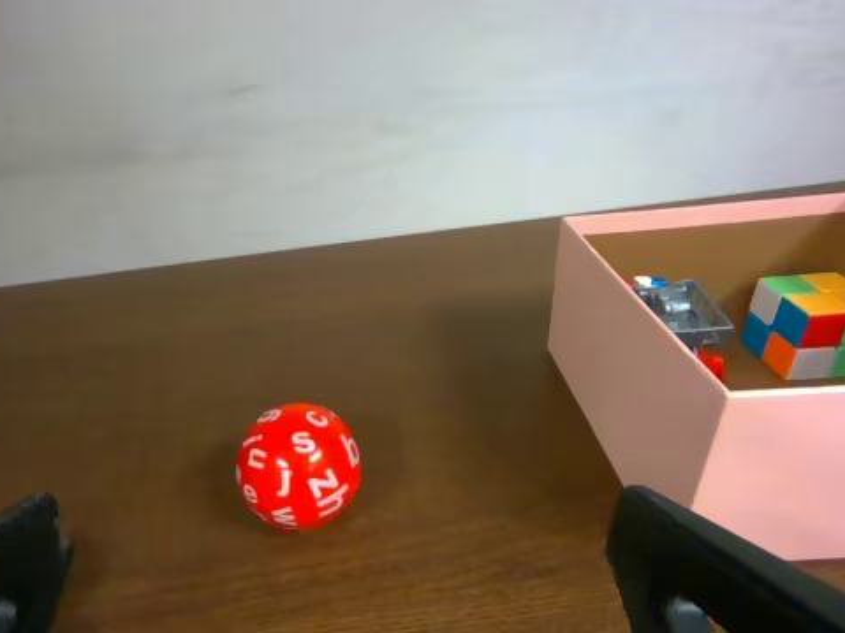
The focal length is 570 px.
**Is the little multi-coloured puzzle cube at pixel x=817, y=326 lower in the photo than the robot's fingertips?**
no

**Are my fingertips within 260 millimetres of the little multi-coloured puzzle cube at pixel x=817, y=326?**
no

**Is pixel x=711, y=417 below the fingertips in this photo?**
no

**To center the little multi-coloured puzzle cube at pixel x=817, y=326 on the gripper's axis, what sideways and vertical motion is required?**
286 millimetres right, 82 millimetres down

